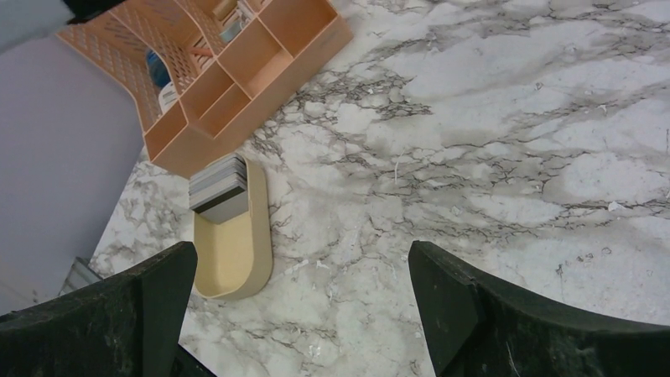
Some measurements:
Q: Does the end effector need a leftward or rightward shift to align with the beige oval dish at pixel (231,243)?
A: Left.
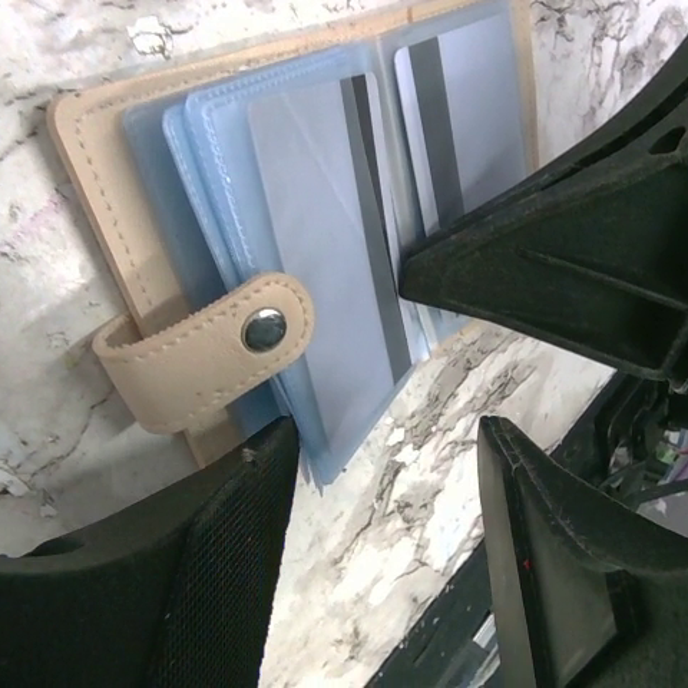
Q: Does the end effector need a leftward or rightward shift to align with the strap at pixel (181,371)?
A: Left.
